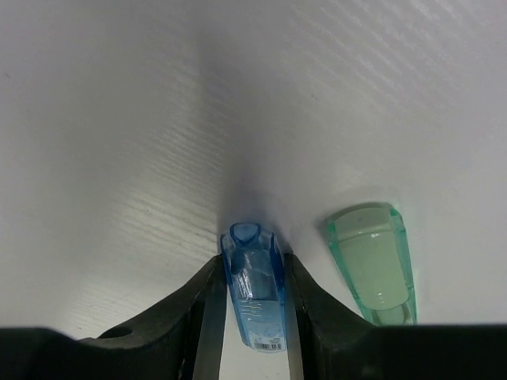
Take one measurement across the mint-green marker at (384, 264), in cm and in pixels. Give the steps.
True size ≈ 2.7 cm
Opposite edges: (341, 271), (410, 261)
Apparent size = √((410 - 341)² + (271 - 261)²) = 70 px
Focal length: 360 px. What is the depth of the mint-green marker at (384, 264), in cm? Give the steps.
Distance = focal length × true size / apparent size = 360 × 2.7 / 70 = 13.9 cm
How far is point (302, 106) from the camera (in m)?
0.105
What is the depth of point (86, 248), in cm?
15.6
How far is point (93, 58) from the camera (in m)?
0.098
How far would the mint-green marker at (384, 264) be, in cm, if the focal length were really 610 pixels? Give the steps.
Distance = focal length × true size / apparent size = 610 × 2.7 / 70 = 23.5 cm
